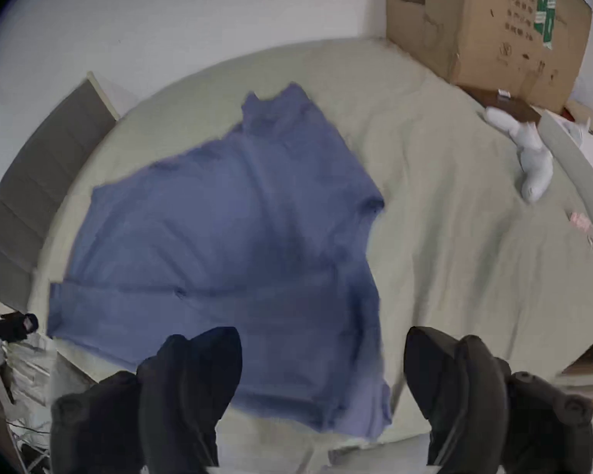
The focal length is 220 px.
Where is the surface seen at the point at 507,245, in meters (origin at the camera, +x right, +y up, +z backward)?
(0.240, -0.009, -0.170)

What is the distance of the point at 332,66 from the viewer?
0.466 metres

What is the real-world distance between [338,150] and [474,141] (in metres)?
0.239

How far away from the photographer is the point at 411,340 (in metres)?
0.096

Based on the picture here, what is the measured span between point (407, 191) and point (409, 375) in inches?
8.12

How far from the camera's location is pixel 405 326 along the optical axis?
0.166 m

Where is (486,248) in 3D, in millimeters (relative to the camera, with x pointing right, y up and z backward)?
(205, -12, -177)

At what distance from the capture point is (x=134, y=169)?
420 millimetres

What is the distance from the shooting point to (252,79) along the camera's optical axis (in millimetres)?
516

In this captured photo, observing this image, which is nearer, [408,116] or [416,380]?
[416,380]

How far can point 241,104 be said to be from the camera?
1.419 feet

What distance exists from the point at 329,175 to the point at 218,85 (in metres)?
0.593

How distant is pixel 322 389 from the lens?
0.487ft

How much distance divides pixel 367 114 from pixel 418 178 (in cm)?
16.2

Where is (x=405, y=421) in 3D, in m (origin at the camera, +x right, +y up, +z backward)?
(0.087, -0.159, -0.125)

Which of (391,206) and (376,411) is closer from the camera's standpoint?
(376,411)

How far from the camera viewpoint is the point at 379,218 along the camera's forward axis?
0.224m

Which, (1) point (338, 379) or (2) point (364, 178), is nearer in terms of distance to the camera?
(1) point (338, 379)

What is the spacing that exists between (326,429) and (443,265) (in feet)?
0.608

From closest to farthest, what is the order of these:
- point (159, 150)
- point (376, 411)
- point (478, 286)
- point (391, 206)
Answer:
point (376, 411), point (478, 286), point (391, 206), point (159, 150)

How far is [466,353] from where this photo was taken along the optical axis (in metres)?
0.056

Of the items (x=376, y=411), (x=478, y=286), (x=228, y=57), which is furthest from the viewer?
(x=228, y=57)

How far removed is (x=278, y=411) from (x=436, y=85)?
2.110 ft
